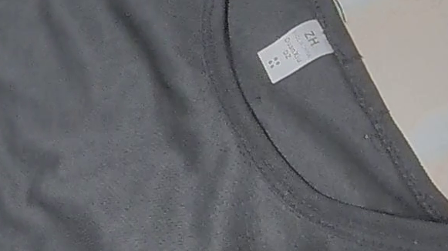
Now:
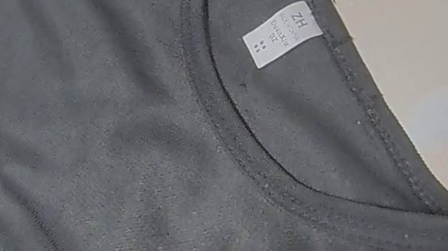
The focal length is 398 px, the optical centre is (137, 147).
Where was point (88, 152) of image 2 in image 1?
[110, 159]
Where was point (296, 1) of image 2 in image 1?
[308, 20]
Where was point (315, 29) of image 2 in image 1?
[327, 47]
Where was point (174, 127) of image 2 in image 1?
[194, 137]
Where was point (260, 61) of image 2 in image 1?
[274, 77]
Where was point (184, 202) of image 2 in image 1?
[204, 208]
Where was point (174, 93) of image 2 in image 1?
[194, 104]
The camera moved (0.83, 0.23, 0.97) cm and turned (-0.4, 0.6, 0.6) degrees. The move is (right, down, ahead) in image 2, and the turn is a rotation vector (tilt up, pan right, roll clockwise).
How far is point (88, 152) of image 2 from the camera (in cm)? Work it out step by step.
Same point in image 1: (110, 159)
Lens distortion: small
Corrected for the turn = (110, 159) rotated by (0.4, -0.6, -0.6) degrees = (106, 157)
Parallax in x = 106 − 88 = 18 px
Pixels from centre = 106 − 137 = -31 px
Depth = (focal length × move right − pixels from centre × move ahead) / parallax = (398 × 0.83 − (-31) × 0.97) / 18 = (330.34 − (-30.07)) / 18 = 360.41 / 18 = 20.0 cm
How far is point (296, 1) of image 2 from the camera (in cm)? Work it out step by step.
Same point in image 1: (308, 20)
Lens distortion: too large to triangulate
Estimated depth ≈ 16.1 cm
